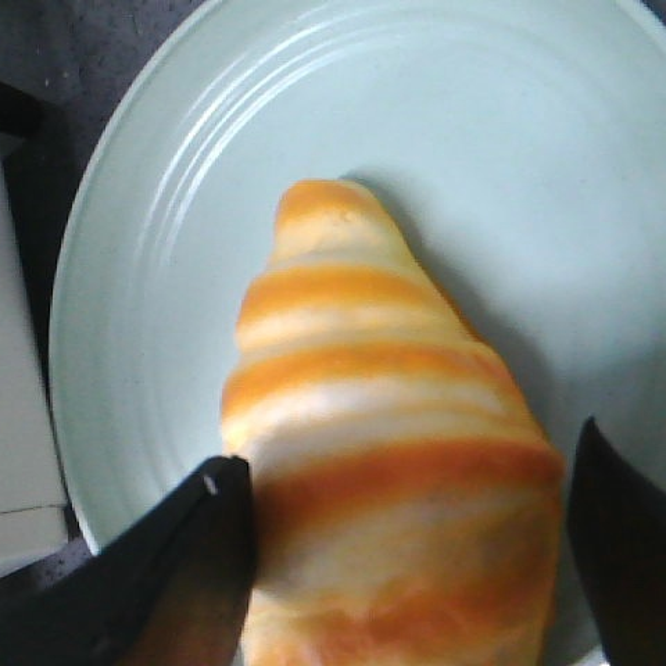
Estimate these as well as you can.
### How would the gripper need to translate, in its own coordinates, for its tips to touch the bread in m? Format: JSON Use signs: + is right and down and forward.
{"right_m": -0.001, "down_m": -0.006, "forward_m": 0.001}

